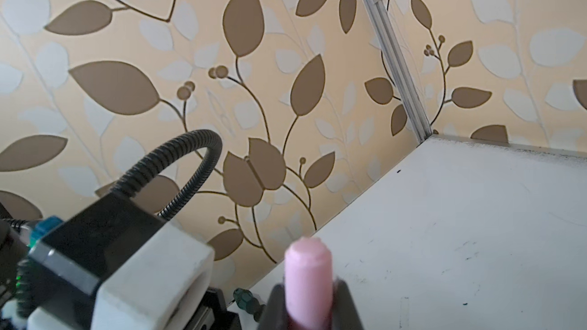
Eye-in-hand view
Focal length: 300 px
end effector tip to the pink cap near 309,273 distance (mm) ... 22
